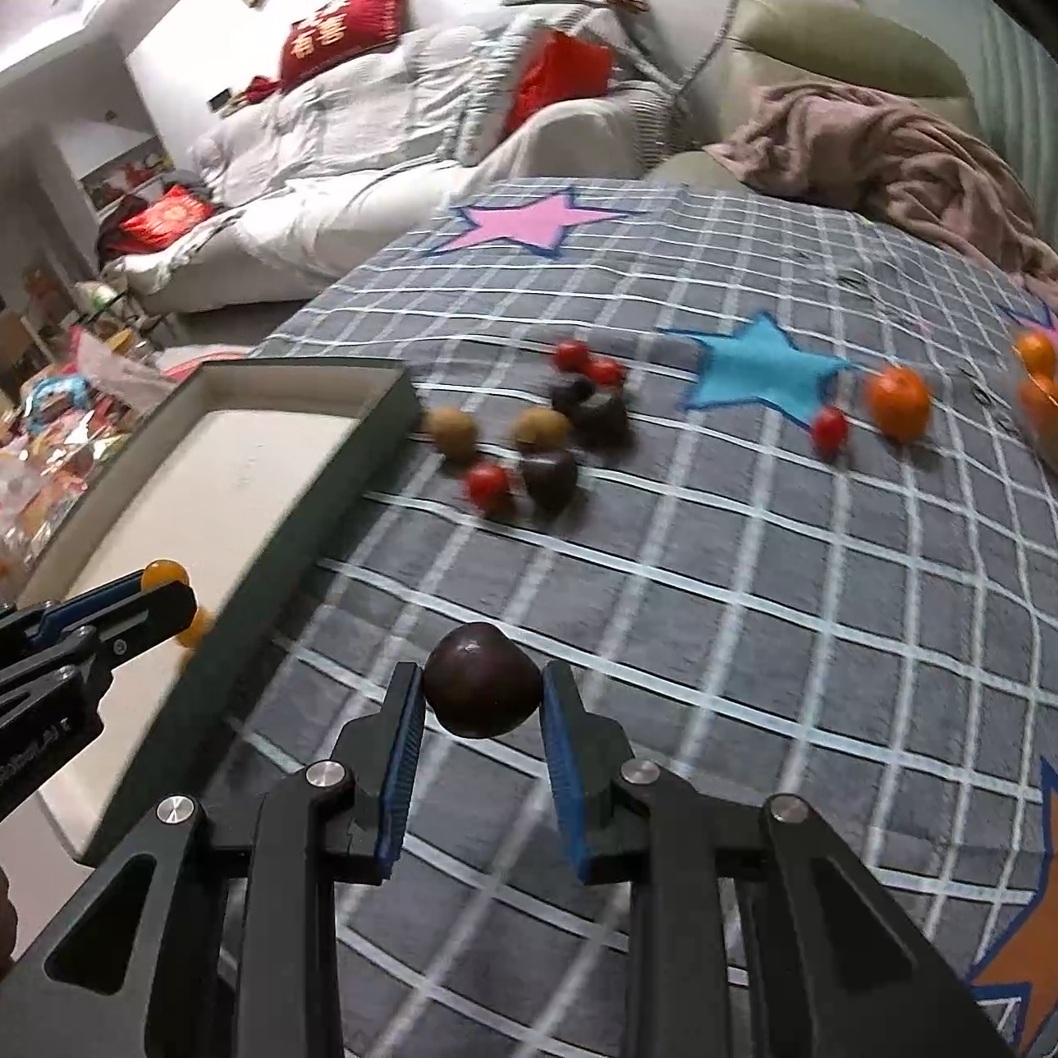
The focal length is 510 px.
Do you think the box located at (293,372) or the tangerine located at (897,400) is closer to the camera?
The tangerine
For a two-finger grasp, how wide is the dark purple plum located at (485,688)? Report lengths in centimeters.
2.8 cm
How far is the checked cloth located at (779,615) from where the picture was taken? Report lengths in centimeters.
16.6 cm
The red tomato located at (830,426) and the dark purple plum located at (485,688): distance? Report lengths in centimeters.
20.4 cm
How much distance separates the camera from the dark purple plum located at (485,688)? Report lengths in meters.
0.112 m
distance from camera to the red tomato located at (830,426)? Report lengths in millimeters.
191 mm
